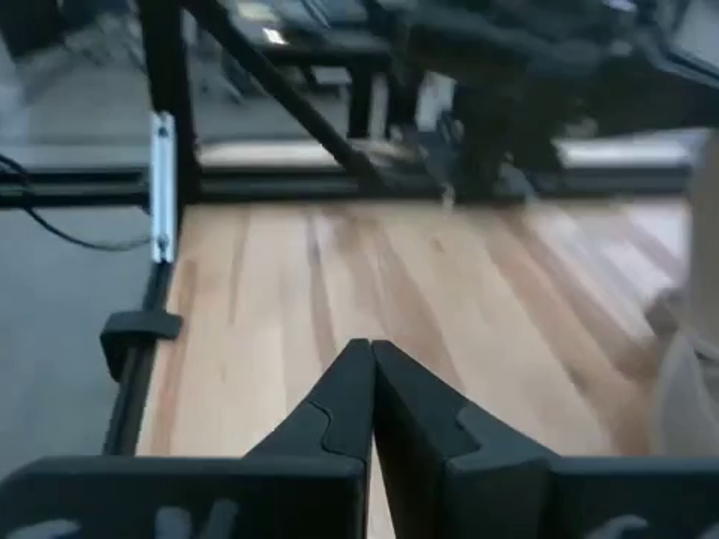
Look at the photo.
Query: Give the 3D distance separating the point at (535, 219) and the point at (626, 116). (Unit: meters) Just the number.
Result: 0.327
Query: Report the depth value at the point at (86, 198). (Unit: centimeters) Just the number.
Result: 52.3
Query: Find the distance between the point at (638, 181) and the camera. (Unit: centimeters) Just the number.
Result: 67.6
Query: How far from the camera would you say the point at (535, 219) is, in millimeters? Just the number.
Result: 593
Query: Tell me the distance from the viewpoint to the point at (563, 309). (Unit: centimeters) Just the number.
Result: 45.9
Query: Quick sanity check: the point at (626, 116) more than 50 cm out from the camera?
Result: no
